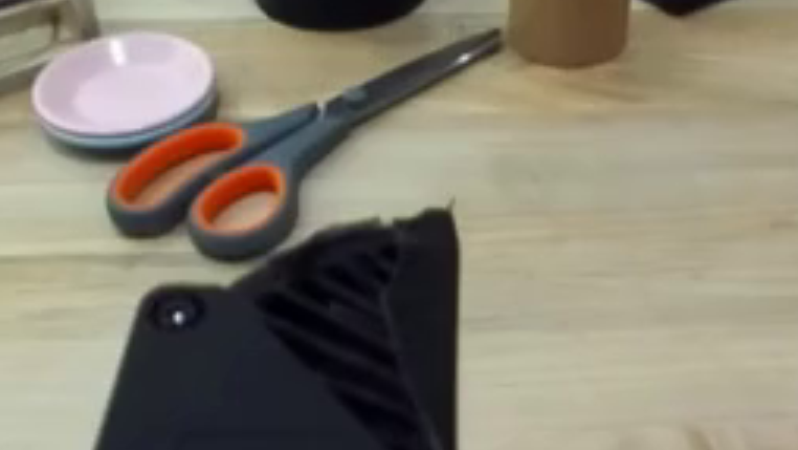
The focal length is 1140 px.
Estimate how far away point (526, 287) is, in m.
0.428
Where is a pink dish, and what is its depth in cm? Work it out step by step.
Location: (124, 83)
Endpoints: (36, 83), (212, 83)
Apparent size = 212 - 36 = 176 px
Actual size ≈ 7.9 cm
Depth = focal length * actual size / apparent size = 1140 * 7.9 / 176 = 51.2 cm
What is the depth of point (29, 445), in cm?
37.2
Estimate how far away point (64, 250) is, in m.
0.449
